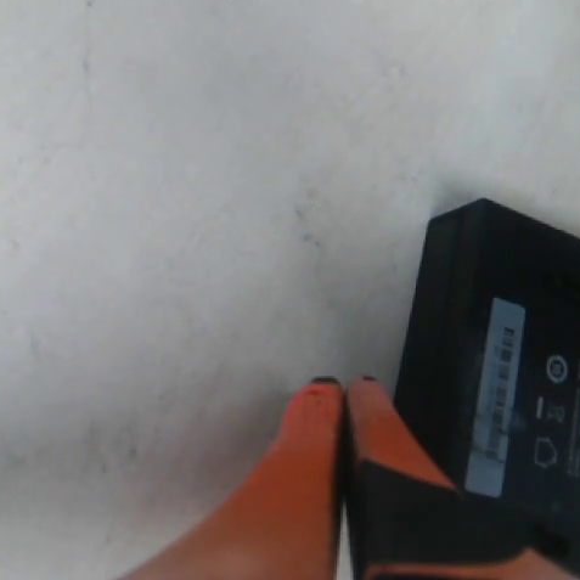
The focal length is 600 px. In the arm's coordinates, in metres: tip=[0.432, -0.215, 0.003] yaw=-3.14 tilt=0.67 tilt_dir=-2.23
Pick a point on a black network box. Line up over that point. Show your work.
Black network box: pixel (517, 394)
Where the gripper would land: (319, 414)
Error right in the picture: about 0.035 m
Error up in the picture: about 0.005 m
Picture right, in the arm's axes = (cos(yaw), sin(yaw)) = (cos(-3.14), sin(-3.14)) = (-1.000, -0.002)
Picture up, in the arm's axes = (-sin(yaw), cos(yaw)) = (0.002, -1.000)
Move = error right * picture right + error up * picture up = 0.035 * (-1.000, -0.002) + 0.005 * (0.002, -1.000) = (-0.035, -0.005) m
New position = tip + move = (0.432, -0.215) + (-0.035, -0.005) = (0.397, -0.220) m
Length of the move = sqrt((-0.035)^2 + (-0.005)^2) = 0.035 m
Lined up before the move (within 0.02 m)? 0.035 >= 0.02, so no
